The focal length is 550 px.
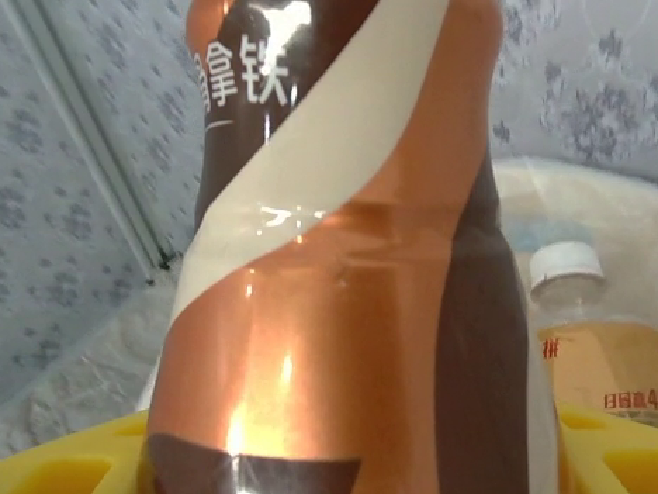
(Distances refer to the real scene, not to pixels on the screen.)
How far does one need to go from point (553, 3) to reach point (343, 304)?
28.4 cm

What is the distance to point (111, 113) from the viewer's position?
63.3 centimetres

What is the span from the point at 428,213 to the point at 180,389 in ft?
0.112

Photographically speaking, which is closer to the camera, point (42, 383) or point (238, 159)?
point (238, 159)

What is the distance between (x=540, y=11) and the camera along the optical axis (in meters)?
0.285

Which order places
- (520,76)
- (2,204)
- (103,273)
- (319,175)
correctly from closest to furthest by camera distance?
(319,175), (520,76), (2,204), (103,273)

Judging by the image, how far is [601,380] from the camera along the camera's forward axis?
18.8cm

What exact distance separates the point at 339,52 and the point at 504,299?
0.112 feet

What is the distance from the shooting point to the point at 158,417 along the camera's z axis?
67 mm

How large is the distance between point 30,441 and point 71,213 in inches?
10.13

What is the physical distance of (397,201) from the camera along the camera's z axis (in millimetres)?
61

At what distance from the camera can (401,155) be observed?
0.202ft

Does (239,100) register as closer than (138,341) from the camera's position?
Yes

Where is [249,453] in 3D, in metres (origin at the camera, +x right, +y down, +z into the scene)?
(-0.008, 0.021, 0.057)

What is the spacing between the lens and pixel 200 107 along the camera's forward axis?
1.724 ft

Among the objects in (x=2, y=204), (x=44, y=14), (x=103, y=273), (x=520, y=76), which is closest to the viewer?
(x=520, y=76)

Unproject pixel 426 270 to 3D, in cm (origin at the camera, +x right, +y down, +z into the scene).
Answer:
(1.1, 0.3, 6.0)

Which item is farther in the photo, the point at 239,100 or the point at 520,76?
the point at 520,76

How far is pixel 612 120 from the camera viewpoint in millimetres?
300

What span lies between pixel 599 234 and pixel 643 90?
0.280 ft

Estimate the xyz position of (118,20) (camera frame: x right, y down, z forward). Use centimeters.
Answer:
(-19.8, -21.4, 51.3)

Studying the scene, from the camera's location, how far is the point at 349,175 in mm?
61

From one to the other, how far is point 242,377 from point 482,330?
2.7 centimetres
